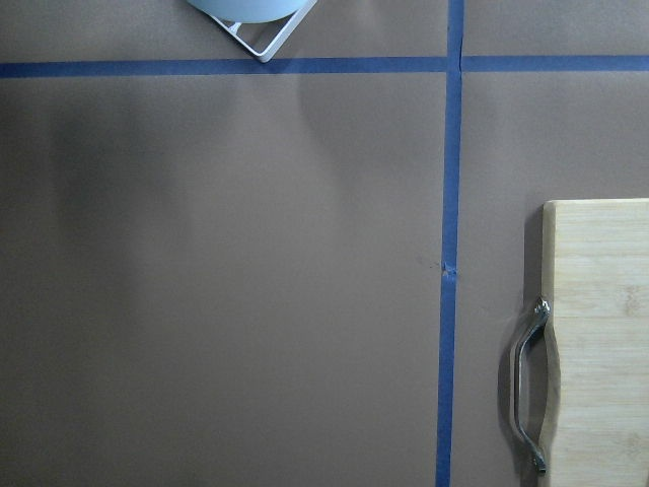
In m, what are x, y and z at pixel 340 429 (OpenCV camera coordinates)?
(0.011, 0.126, 0.321)

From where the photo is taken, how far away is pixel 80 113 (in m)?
0.314

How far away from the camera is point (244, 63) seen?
308 mm

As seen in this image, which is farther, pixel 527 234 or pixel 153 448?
pixel 153 448

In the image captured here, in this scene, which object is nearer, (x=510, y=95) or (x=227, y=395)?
(x=510, y=95)

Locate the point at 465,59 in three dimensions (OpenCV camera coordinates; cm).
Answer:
(9.0, -11.9, 30.0)

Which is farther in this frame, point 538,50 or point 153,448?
point 153,448

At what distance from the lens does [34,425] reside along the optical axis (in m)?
0.330

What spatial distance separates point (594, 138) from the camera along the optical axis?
29.9 cm

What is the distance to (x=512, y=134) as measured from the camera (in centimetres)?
30.2

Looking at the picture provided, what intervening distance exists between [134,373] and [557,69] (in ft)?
1.129

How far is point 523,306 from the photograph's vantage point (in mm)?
310

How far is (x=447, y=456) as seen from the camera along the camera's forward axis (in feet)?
1.049

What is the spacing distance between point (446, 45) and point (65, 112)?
10.04 inches

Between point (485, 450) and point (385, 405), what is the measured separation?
0.074m

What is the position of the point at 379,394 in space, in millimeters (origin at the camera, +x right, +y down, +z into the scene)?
(37, 100, 318)

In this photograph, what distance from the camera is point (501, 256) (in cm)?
30.8

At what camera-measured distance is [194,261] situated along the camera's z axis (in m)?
0.317

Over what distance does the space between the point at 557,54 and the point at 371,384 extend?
0.245 m

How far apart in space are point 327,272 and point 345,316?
0.104ft

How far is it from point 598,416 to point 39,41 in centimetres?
44.0
